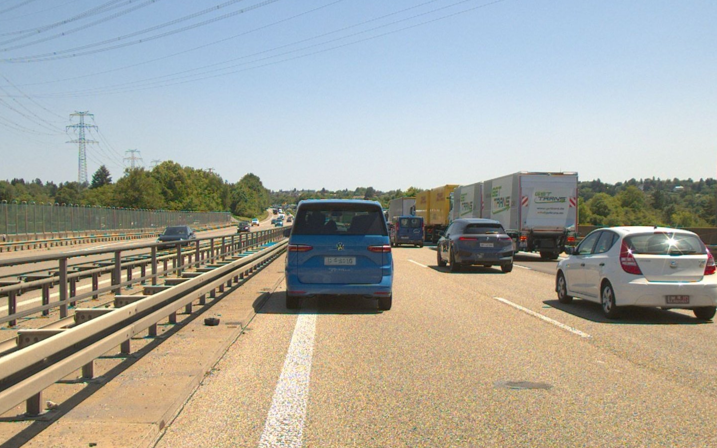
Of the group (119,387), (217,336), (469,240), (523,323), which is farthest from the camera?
(469,240)

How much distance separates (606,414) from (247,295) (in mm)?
10140

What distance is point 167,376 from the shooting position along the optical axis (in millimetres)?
7531

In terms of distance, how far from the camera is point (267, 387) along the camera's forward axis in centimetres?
746

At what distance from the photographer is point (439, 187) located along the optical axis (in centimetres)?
5879

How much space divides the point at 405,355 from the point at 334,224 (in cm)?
458

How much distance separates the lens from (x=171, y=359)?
8328mm

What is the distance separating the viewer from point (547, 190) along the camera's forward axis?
114 feet

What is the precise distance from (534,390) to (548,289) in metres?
12.2

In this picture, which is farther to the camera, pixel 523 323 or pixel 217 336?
pixel 523 323

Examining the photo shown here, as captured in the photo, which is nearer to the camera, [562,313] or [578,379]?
[578,379]

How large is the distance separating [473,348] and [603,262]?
4846 mm

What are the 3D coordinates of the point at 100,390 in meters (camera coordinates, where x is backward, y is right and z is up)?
(-6.82, -2.19, -1.35)

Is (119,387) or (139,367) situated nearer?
(119,387)

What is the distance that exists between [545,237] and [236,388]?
98.0ft

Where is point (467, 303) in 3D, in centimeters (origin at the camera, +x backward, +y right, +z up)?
(-1543, 206, -145)

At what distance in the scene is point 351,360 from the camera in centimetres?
903

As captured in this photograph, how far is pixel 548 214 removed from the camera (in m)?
34.7

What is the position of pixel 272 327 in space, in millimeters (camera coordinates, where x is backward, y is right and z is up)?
(-11530, -1229, -1414)

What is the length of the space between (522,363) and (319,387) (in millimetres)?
2586

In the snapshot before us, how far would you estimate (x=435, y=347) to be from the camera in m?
9.98

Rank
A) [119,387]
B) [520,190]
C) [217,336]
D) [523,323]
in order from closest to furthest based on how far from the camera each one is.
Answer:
[119,387], [217,336], [523,323], [520,190]

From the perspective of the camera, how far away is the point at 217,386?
24.5 feet
